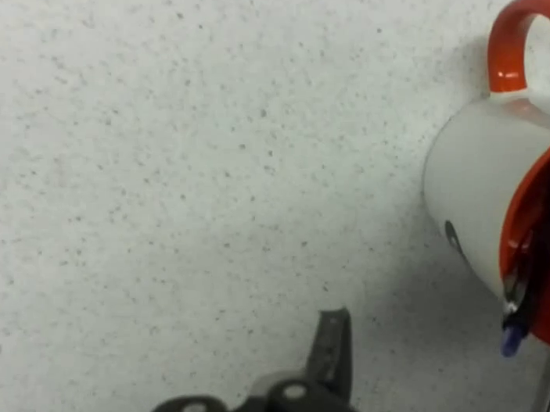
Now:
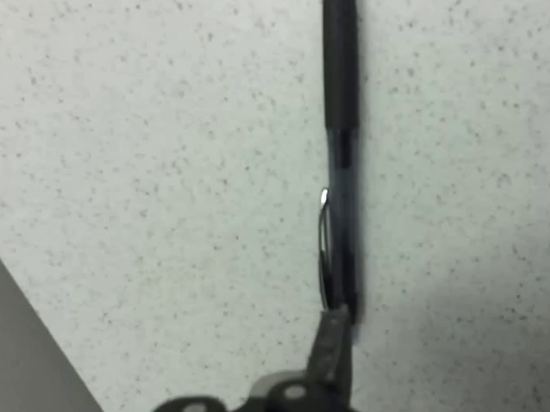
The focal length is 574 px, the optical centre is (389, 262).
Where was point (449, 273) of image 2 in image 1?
[112, 393]
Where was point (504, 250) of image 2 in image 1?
[155, 377]
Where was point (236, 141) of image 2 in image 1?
out of view
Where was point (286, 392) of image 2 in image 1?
on the gripper
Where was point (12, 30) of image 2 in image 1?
out of view
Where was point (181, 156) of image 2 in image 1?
out of view
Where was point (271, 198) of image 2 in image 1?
out of view
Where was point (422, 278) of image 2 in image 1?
[89, 398]
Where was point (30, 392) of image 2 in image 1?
out of view
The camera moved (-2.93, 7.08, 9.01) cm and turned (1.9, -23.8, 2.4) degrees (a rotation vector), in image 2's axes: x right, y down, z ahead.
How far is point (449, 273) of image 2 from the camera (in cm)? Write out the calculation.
Same point in image 1: (112, 393)
Lens distortion: small
Without the rotation = (112, 393) rotated by (-1.9, 23.8, -2.4) degrees = (374, 405)
Disparity in y = 405 - 273 = 132 px
Pixels from centre = 405 - 262 = 143 px
Depth = (focal length × move down - pixels from centre × move ahead) / disparity = (574 × 7.08 - 143 × 9.01) / 132 = (4063.92 - 1288.43) / 132 = 2775.49 / 132 = 21.0 cm
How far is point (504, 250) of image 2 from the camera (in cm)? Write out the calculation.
Same point in image 1: (155, 377)
Lens distortion: small
Without the rotation = (155, 377) rotated by (-1.9, 23.8, -2.4) degrees = (409, 392)
Disparity in y = 392 - 250 = 142 px
Pixels from centre = 392 - 262 = 130 px
Depth = (focal length × move down - pixels from centre × move ahead) / disparity = (574 × 7.08 - 130 × 9.01) / 142 = (4063.92 - 1171.3) / 142 = 2892.62 / 142 = 20.4 cm
